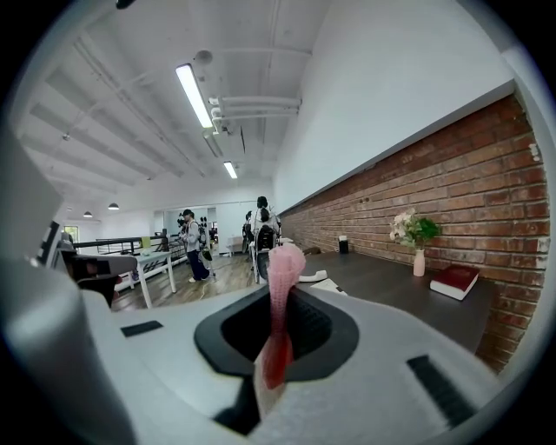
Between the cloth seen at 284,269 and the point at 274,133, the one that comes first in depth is the cloth seen at 284,269.
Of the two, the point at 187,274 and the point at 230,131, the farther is the point at 187,274.
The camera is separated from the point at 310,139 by 148cm.
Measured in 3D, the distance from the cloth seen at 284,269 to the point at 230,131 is 276cm.
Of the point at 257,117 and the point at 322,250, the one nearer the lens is the point at 322,250.
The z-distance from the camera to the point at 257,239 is 193cm.
